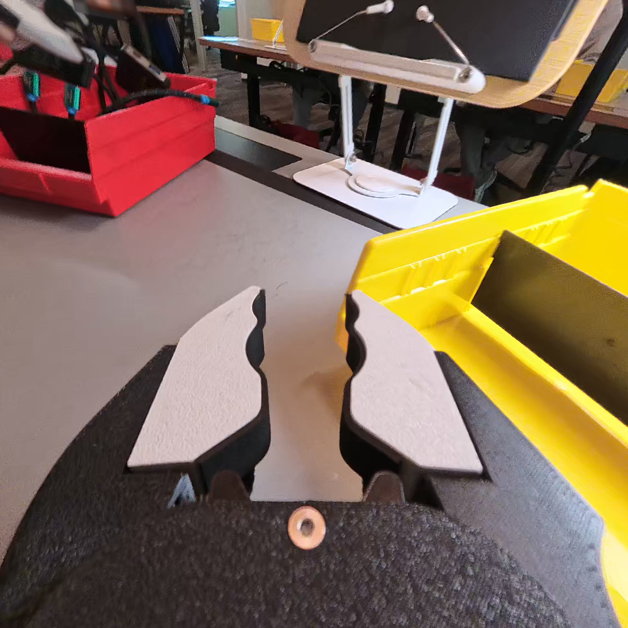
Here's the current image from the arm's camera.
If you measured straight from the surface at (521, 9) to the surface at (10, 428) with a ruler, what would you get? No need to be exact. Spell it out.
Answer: fifty-two centimetres
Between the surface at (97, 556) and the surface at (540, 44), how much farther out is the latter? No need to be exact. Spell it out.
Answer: twenty-three centimetres
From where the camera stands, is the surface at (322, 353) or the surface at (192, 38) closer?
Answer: the surface at (322, 353)
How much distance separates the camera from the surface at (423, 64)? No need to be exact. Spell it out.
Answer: thirty-one centimetres
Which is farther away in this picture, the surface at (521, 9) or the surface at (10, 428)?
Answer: the surface at (521, 9)
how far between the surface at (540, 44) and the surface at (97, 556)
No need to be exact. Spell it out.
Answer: forty-three centimetres
